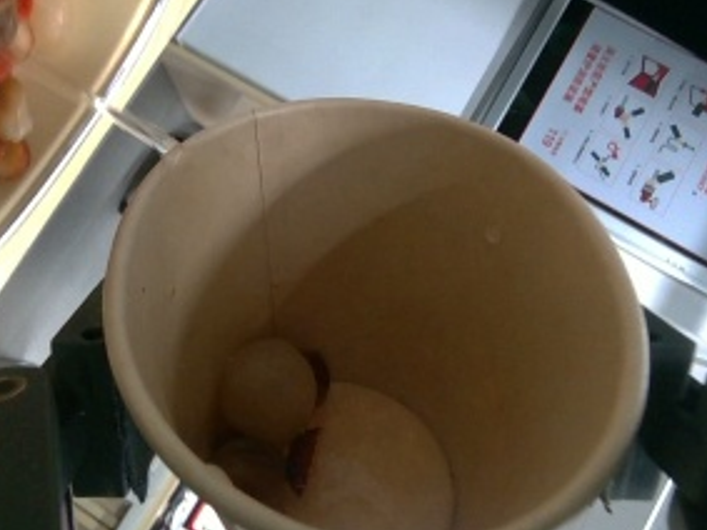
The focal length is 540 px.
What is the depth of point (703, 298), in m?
1.44
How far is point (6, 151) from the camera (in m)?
0.14
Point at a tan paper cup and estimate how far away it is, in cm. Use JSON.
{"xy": [351, 226], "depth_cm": 11.5}
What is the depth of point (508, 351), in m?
0.10
